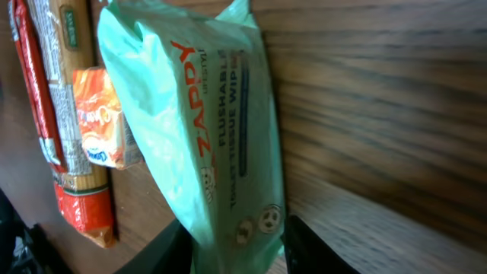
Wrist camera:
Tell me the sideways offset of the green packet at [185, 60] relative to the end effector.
0.6 in to the left to line up with the green packet at [185, 60].
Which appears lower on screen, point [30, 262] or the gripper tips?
In the image, point [30, 262] appears lower than the gripper tips.
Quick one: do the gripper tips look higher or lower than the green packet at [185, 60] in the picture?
The gripper tips are lower in the picture.
